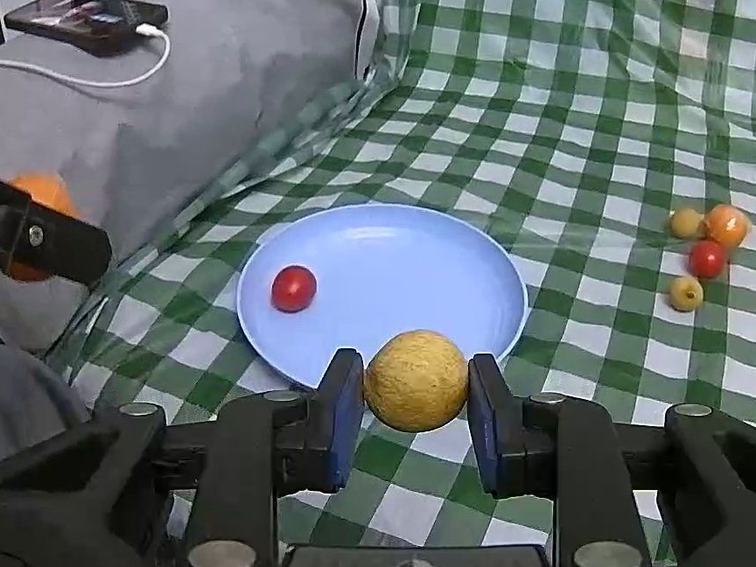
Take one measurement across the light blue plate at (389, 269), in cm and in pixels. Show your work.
Actual span: about 19.7 cm
Edges: (237, 310), (515, 268)
Span in the image = sqrt((515 - 237)^2 + (310 - 268)^2) = 281 px
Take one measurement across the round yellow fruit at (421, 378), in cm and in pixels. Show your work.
Actual span: about 2.2 cm
Edges: (381, 420), (454, 346)
Span in the image = sqrt((454 - 381)^2 + (420 - 346)^2) = 104 px
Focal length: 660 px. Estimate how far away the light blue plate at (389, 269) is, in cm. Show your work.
Depth = focal length * actual span / span in the image = 660 * 19.7 / 281 = 46.3 cm
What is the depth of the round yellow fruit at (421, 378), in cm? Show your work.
Depth = focal length * actual span / span in the image = 660 * 2.2 / 104 = 14.0 cm
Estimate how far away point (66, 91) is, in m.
0.411
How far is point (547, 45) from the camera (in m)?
0.734
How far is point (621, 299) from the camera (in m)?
0.476
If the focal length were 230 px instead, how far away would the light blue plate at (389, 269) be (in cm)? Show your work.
Depth = focal length * actual span / span in the image = 230 * 19.7 / 281 = 16.1 cm
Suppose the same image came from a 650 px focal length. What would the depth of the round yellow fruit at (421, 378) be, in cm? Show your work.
Depth = focal length * actual span / span in the image = 650 * 2.2 / 104 = 13.8 cm
